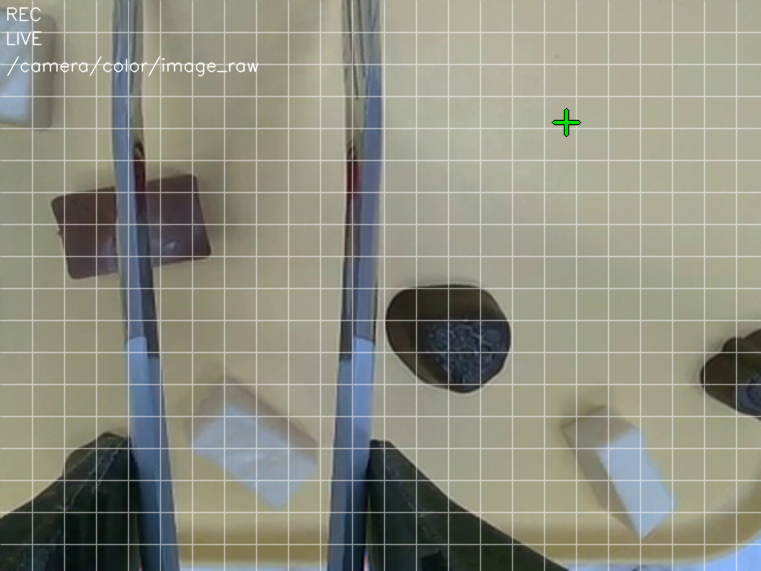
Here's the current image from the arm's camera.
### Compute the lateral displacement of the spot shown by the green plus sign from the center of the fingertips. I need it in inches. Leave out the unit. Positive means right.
3.3

